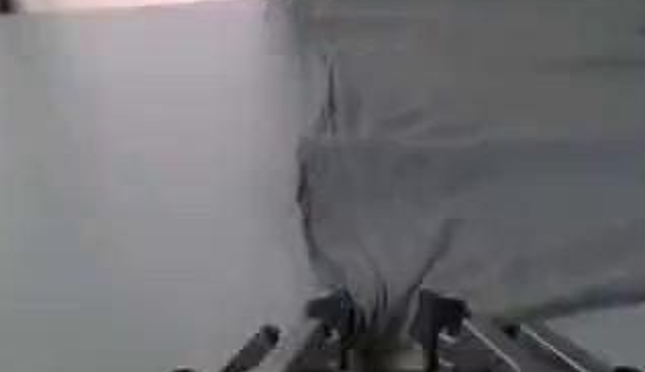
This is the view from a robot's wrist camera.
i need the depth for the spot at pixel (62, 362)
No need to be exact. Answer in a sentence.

The z-distance from the camera to the spot at pixel (62, 362) is 23 cm.

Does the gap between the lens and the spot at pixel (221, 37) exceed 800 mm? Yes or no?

No.

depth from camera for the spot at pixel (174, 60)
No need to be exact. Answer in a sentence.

Looking through the camera, the spot at pixel (174, 60) is about 49 cm away.

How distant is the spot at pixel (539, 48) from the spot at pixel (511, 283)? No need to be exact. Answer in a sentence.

The actual distance between the spot at pixel (511, 283) and the spot at pixel (539, 48) is close to 27 cm.

